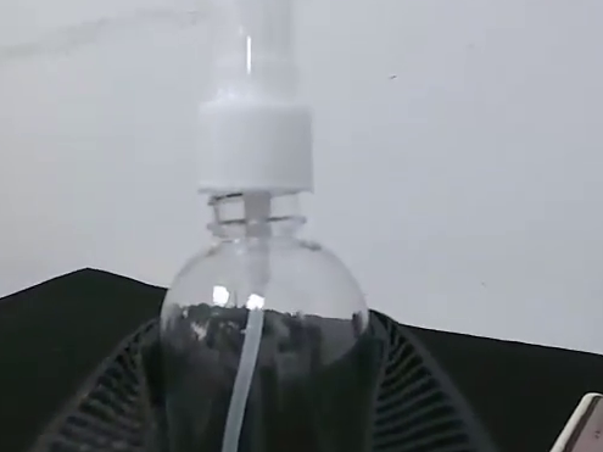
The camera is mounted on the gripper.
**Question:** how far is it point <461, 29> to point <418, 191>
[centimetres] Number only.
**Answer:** 9.5

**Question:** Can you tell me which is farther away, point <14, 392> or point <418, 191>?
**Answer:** point <418, 191>

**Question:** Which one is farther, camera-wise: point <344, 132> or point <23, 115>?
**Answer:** point <23, 115>

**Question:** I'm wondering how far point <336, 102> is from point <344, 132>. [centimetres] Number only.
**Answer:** 1.9

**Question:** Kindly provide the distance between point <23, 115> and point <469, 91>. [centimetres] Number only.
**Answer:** 41.4

